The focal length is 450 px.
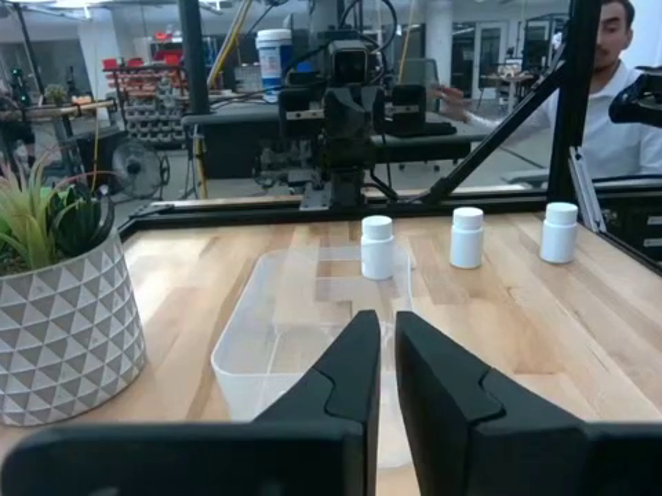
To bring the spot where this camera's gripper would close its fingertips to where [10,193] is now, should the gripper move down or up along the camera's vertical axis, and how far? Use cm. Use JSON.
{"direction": "up", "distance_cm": 6.1}

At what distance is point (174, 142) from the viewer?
426.1 cm

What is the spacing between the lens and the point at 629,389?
0.354m

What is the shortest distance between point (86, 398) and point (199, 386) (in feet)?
0.288

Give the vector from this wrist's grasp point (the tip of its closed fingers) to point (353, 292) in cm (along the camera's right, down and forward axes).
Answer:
(1.3, 3.2, 41.2)

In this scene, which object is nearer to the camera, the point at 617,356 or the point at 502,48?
the point at 617,356

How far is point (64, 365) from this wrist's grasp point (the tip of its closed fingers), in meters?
0.326

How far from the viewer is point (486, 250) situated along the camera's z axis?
0.616 meters

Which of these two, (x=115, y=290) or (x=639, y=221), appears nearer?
(x=115, y=290)

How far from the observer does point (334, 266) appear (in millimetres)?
584

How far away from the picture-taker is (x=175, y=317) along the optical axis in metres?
0.505

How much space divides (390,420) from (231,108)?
3.295 feet

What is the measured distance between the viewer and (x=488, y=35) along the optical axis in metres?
3.809

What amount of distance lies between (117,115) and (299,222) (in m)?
4.000

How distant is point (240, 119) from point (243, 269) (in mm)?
561

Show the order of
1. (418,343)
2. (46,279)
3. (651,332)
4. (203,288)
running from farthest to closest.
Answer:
(203,288) > (651,332) > (46,279) > (418,343)

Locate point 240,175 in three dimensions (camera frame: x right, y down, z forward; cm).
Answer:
(-22.4, -18.0, 112.2)

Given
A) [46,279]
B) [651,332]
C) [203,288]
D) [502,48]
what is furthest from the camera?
[502,48]

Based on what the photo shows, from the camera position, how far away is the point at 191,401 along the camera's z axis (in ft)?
1.238

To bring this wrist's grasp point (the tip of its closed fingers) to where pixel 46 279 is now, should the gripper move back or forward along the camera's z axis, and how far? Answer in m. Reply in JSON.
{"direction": "forward", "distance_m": 0.208}

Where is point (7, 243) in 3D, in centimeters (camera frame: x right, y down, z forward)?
(-24.2, -0.4, 34.0)

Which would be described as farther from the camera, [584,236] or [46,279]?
[584,236]

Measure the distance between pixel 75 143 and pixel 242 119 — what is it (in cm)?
311.9

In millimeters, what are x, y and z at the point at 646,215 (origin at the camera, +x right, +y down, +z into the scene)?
(533, -55, 731)

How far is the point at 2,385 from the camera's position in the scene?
0.342 metres

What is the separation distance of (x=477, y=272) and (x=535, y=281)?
2.71 inches

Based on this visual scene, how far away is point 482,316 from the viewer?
0.470 metres
